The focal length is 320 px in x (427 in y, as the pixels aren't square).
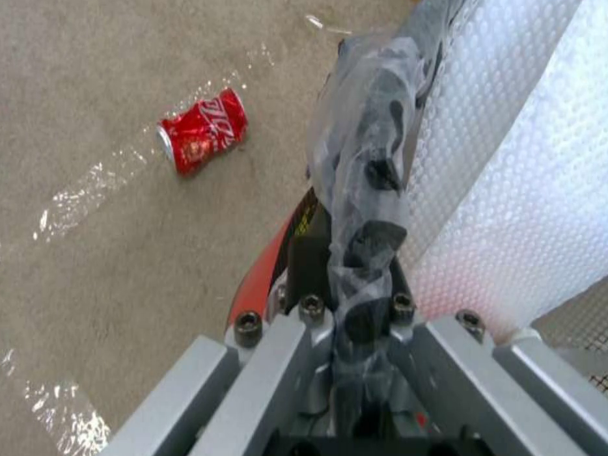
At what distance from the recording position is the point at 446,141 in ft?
0.46

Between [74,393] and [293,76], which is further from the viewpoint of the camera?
[293,76]

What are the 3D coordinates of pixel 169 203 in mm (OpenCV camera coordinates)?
(-193, -26, 458)

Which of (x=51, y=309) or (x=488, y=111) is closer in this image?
(x=488, y=111)

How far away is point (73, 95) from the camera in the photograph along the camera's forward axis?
464mm

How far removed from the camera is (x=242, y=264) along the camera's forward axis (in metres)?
0.47

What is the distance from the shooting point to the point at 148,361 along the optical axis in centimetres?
39.7

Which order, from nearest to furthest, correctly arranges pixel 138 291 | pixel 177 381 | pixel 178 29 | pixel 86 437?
1. pixel 177 381
2. pixel 86 437
3. pixel 138 291
4. pixel 178 29

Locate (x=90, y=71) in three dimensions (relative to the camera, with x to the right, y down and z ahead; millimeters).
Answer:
(-323, -178, 481)

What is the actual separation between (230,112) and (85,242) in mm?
235

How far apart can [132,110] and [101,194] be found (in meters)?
0.11

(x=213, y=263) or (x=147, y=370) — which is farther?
(x=213, y=263)

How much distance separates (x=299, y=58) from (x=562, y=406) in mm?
602

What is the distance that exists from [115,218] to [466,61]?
446 millimetres

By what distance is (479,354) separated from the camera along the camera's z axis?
0.08 metres

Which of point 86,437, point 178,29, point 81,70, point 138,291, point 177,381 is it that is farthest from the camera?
point 178,29

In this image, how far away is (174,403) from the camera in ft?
0.23

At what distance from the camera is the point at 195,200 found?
0.47 m

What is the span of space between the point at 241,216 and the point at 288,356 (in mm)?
417

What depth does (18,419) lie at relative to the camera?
0.35 m

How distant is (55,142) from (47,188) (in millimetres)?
53

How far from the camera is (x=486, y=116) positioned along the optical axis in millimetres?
136

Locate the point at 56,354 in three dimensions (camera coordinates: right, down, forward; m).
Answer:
(-0.291, 0.112, 0.374)
